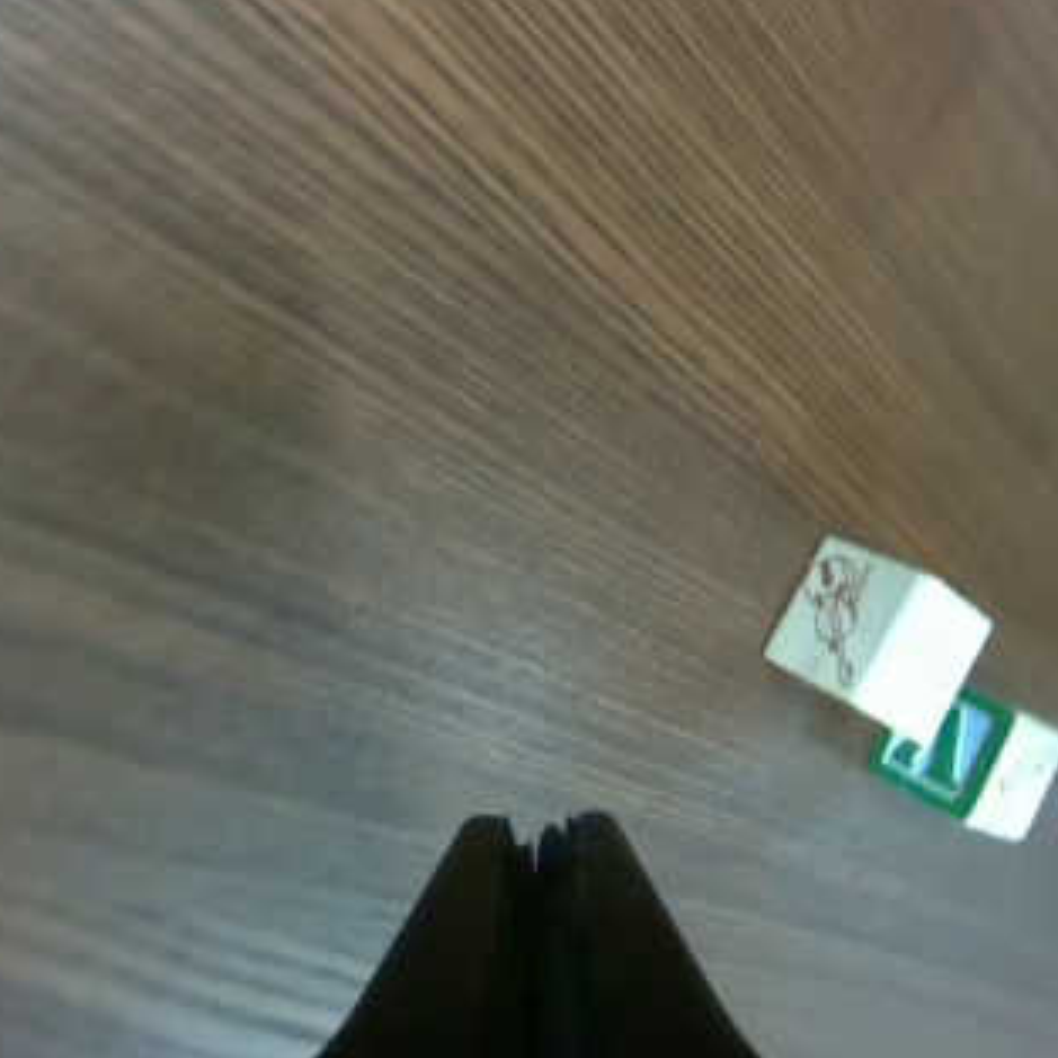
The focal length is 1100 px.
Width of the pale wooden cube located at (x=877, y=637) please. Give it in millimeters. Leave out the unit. 37
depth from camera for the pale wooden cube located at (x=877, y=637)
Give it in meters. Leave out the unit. 0.218
